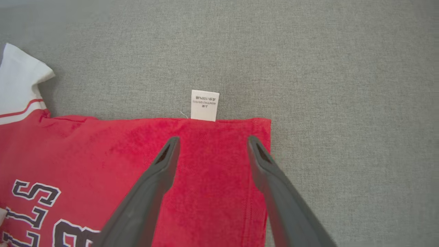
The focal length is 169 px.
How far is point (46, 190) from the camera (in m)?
0.18
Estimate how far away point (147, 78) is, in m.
0.20
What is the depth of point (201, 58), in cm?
19.7
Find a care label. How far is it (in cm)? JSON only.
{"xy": [204, 105], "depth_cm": 16.0}
